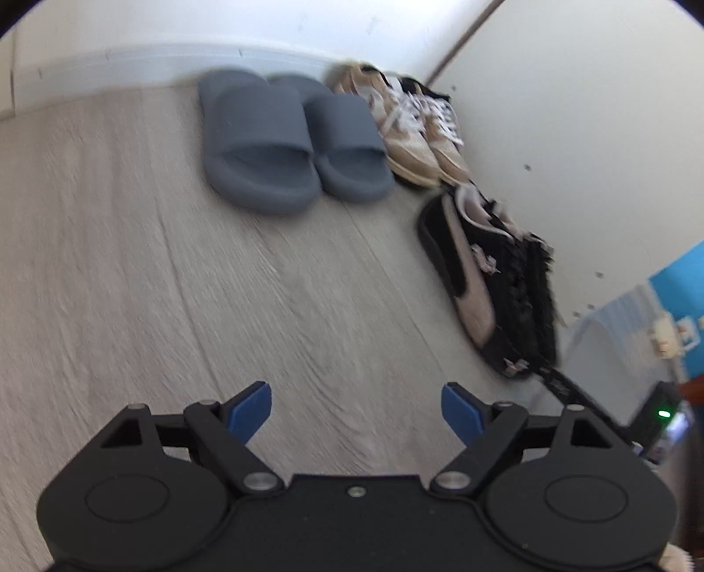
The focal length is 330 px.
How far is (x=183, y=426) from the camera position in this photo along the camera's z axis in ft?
0.265

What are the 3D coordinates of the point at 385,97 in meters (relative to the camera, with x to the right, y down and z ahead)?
(0.037, -0.303, 0.412)

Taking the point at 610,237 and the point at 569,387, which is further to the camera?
the point at 610,237

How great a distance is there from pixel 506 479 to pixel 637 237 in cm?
56.0

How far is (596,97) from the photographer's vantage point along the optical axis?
36.0 centimetres

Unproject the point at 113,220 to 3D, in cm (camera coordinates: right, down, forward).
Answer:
(-20.8, -7.2, 21.3)

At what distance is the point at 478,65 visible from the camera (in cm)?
49.4

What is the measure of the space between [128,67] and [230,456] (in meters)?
0.470

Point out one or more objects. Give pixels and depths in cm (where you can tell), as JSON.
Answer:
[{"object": "white baseboard", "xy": [154, 61], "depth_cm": 27.3}, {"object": "small green light", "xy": [664, 414]}, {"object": "tan sneakers", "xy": [418, 131], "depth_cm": 44.4}, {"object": "grey slides", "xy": [286, 145], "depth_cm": 27.8}, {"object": "white cabinet panel", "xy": [572, 131], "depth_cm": 41.9}, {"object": "black sneakers", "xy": [492, 281], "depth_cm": 33.9}]

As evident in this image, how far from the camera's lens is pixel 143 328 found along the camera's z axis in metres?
0.196

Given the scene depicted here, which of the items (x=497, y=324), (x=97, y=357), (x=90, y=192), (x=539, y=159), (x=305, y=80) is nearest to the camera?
(x=97, y=357)

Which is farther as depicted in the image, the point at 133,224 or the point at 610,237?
the point at 610,237

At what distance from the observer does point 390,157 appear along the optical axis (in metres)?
0.428

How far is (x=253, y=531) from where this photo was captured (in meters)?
0.044

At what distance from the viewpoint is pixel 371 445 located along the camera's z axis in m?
0.244

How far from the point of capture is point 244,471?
61 mm

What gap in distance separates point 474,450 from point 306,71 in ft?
1.839

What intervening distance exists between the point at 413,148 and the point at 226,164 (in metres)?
0.277
